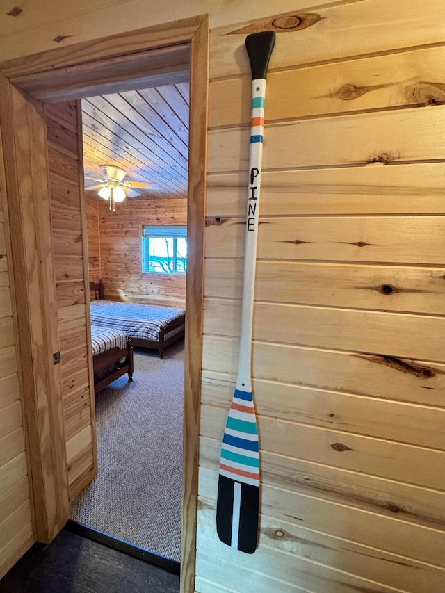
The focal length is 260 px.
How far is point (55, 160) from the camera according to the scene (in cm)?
137

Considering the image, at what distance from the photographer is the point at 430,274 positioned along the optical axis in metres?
0.70

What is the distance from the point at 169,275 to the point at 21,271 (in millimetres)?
4414

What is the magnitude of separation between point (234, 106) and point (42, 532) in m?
2.17

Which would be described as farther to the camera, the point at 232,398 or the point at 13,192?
the point at 13,192

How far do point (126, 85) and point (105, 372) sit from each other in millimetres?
2617

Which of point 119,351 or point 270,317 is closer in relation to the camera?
point 270,317

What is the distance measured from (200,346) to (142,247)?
5.17 m

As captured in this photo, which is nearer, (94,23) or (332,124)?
(332,124)

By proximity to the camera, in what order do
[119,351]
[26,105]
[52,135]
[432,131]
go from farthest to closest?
[119,351] → [52,135] → [26,105] → [432,131]

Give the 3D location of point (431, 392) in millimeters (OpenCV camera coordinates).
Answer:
(594, 273, 731)

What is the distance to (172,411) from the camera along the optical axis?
8.79 ft

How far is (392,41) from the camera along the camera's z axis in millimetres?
664

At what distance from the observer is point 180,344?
4.62m

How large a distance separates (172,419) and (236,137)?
2496 mm

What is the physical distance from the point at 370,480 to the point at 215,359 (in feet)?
2.00

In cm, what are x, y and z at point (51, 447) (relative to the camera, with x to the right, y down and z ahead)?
(-89, 79, 134)

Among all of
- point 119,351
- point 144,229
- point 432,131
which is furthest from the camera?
point 144,229

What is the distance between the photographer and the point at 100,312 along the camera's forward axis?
4.52 metres

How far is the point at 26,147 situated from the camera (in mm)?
1122

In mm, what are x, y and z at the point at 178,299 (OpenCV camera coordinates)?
(-941, 59, 5480)

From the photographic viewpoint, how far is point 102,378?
9.09 ft

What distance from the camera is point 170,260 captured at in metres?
5.58
